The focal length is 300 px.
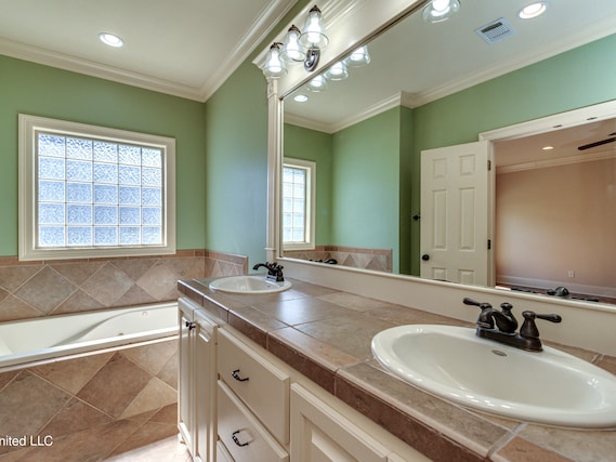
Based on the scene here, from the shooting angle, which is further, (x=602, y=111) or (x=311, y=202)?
(x=311, y=202)

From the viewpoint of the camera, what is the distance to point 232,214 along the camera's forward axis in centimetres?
260

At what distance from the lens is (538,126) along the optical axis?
0.89m

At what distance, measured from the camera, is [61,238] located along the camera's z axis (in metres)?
2.56

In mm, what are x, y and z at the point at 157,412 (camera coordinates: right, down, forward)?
(-991, 1197, 1942)

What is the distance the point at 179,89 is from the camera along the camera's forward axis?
299 cm

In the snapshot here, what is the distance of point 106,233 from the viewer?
276cm

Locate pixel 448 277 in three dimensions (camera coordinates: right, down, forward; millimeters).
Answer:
(506, 167, 1076)

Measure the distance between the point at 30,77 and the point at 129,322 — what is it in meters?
2.20

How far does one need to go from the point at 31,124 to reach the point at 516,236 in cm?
337

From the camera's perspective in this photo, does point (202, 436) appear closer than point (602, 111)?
No

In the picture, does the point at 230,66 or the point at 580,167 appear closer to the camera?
the point at 580,167

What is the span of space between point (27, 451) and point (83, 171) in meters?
2.10

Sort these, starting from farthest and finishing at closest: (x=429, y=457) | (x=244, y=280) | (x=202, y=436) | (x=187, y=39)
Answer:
(x=187, y=39) → (x=244, y=280) → (x=202, y=436) → (x=429, y=457)

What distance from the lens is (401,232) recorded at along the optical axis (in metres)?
1.29

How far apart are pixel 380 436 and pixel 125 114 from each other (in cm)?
325

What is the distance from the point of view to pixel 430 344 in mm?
829

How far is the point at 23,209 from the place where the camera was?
2.38 m

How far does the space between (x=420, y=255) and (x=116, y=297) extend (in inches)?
109

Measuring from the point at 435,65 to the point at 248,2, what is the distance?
1.38 metres

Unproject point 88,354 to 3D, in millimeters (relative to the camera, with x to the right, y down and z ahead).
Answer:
(-1345, 755, 1800)

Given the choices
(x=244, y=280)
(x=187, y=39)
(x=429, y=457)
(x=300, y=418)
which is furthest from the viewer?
(x=187, y=39)

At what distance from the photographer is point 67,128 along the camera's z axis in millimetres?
2516
